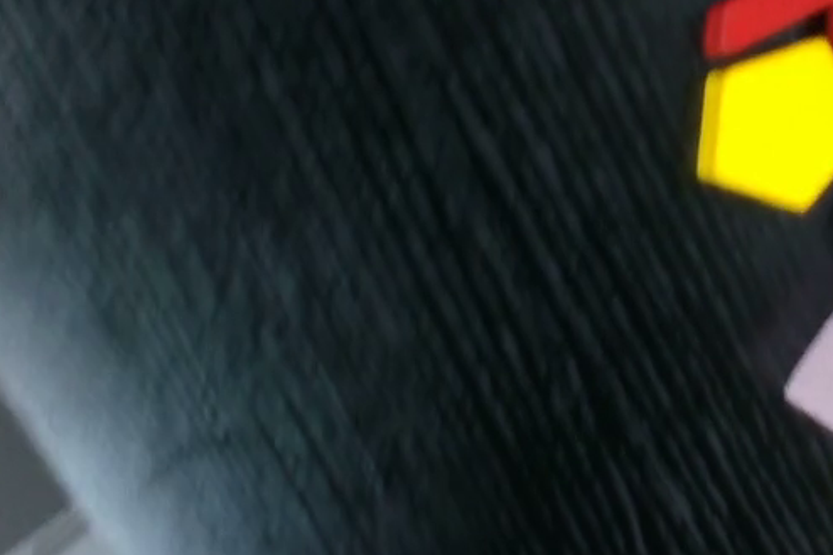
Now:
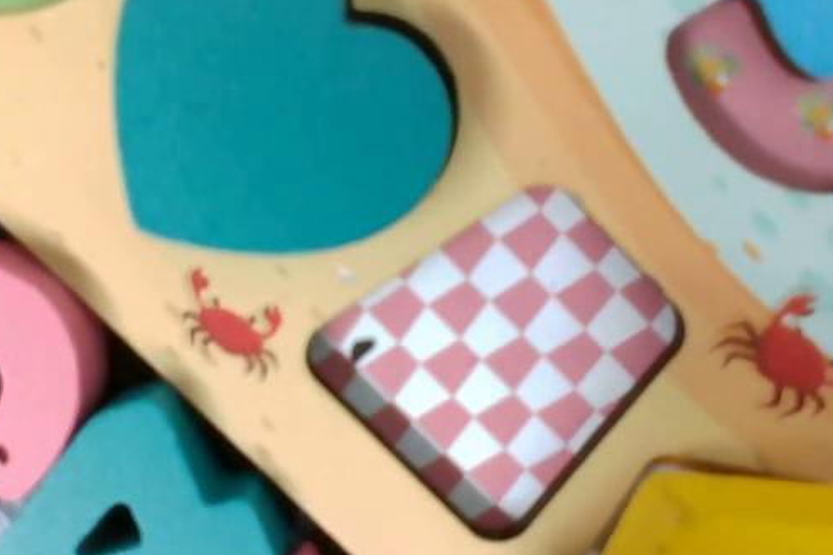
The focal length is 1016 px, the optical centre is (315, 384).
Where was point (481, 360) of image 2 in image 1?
out of view
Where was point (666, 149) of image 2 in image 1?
out of view
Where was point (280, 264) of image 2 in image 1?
out of view
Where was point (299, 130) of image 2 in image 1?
out of view
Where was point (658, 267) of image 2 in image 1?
out of view
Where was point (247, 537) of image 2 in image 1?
out of view
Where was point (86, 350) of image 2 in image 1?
out of view
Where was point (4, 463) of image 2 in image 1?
out of view
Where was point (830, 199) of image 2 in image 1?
out of view
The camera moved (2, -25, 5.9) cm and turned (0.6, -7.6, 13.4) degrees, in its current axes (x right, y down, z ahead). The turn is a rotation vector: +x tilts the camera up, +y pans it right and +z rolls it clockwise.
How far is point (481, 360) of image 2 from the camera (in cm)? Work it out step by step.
Same point in image 1: out of view, so can't triangulate
Depth by eye ≈ 12.4 cm
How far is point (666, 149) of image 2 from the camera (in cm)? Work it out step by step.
Same point in image 1: out of view, so can't triangulate
Depth by eye ≈ 11.4 cm
